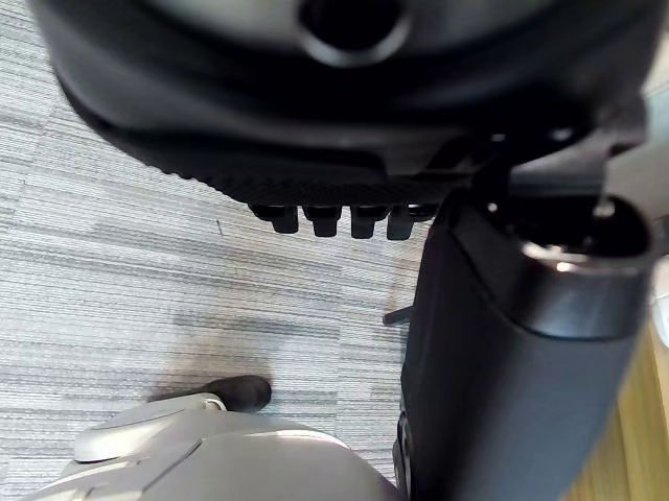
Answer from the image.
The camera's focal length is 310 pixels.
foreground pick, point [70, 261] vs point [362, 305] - point [70, 261]
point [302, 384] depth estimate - 557 millimetres
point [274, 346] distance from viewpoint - 553 millimetres
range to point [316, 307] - 596 millimetres
